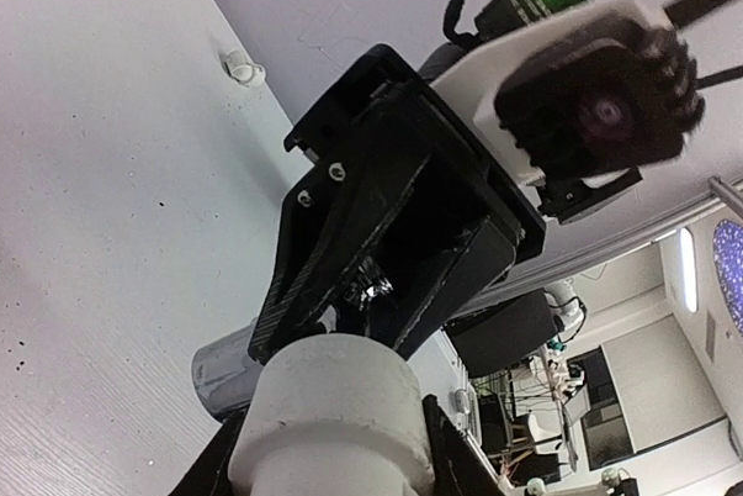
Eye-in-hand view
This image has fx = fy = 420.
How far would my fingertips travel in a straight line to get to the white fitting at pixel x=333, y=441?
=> 2.5 cm
